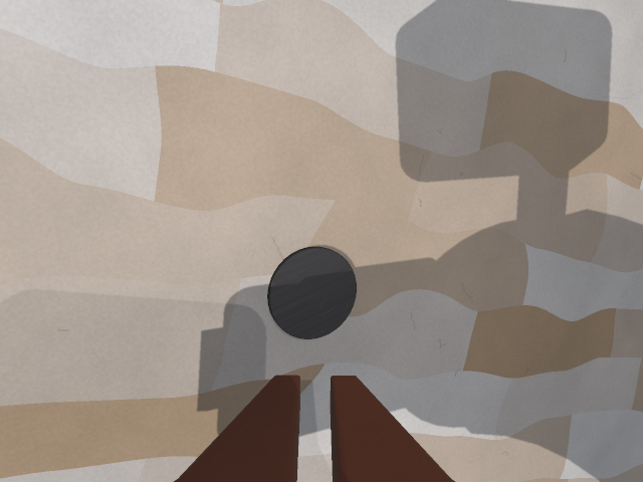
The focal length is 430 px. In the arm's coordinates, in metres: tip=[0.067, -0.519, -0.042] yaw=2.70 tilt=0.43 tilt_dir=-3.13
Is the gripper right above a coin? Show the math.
Coin: at (311, 292)
Where the gripper would land: (278, 345)
Offset right in the image ≈ 0.009 m
Offset up in the image ≈ 0.014 m
Image right, in the arm's axes = (cos(yaw), sin(yaw)) = (cos(2.70), sin(2.70)) = (-0.904, 0.427)
Image up, in the arm's axes = (-sin(yaw), cos(yaw)) = (-0.427, -0.904)
Move = offset right * image right + offset up * image up = 0.009 * (-0.904, 0.427) + 0.014 * (-0.427, -0.904) = (-0.014, -0.009) m
Target = tip + move = (0.067, -0.519) + (-0.014, -0.009) = (0.053, -0.528) m
Distance to move = sqrt((-0.014)^2 + (-0.009)^2) = 0.017 m
Lined up (within 0.02 m)? 0.017 < 0.02, so yes
